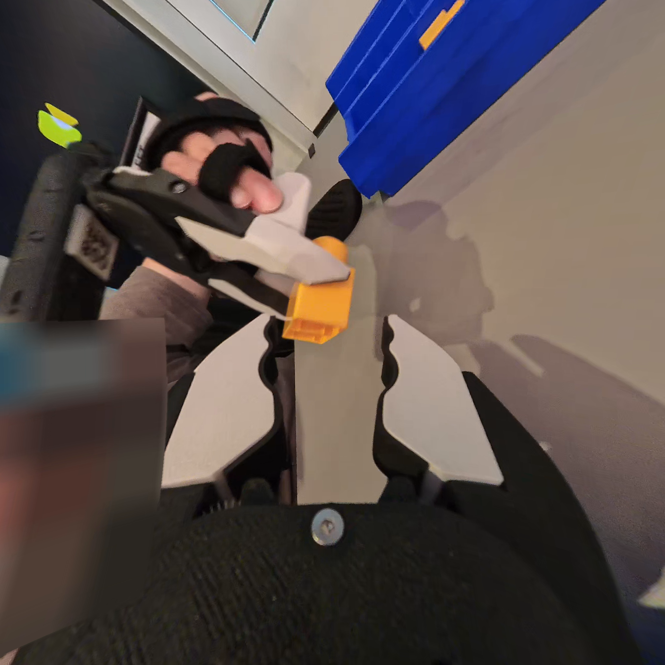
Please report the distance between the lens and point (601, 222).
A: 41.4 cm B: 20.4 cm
B
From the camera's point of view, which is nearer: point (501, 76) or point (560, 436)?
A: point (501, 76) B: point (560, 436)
B
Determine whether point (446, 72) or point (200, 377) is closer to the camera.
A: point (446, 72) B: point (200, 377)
B
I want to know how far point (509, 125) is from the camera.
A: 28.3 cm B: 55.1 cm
A
